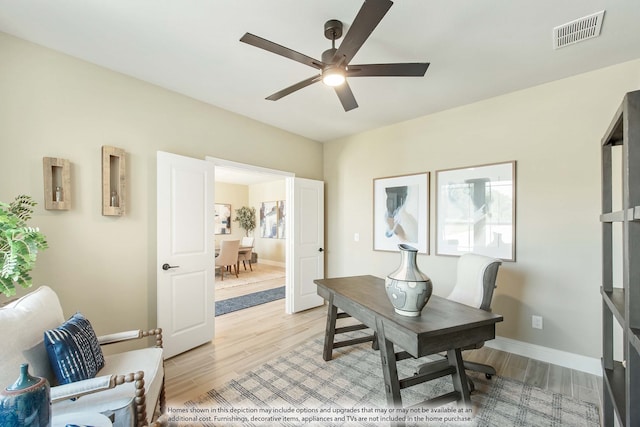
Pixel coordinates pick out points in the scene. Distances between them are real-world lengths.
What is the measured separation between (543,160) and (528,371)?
6.39 ft

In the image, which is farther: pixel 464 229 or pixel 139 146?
pixel 464 229

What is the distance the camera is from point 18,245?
4.38 feet

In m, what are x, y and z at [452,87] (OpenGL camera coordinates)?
(1.30, 1.24, -2.72)

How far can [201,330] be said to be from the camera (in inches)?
116

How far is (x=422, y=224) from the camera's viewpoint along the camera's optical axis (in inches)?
135

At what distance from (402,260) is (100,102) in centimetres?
280

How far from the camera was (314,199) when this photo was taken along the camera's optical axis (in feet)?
14.3

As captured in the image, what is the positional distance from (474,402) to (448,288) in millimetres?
1373

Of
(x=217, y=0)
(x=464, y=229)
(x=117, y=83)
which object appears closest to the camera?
(x=217, y=0)

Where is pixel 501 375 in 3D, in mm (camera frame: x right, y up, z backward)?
(1569, -1400, -2387)

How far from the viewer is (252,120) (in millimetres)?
3592

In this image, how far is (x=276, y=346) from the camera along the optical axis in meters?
2.93

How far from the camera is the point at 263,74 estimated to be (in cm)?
247

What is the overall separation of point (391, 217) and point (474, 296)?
61.7 inches

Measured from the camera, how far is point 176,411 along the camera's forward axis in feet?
6.31

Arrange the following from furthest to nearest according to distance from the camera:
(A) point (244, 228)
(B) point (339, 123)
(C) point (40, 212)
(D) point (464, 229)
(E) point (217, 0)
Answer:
1. (A) point (244, 228)
2. (B) point (339, 123)
3. (D) point (464, 229)
4. (C) point (40, 212)
5. (E) point (217, 0)

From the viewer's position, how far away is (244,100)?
119 inches

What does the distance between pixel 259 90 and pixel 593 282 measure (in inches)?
140

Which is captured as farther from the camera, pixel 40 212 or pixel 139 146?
pixel 139 146

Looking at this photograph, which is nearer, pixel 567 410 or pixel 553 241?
pixel 567 410

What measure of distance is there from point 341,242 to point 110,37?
3485mm

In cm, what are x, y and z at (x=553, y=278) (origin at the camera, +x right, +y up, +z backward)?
(219, -61, -259)
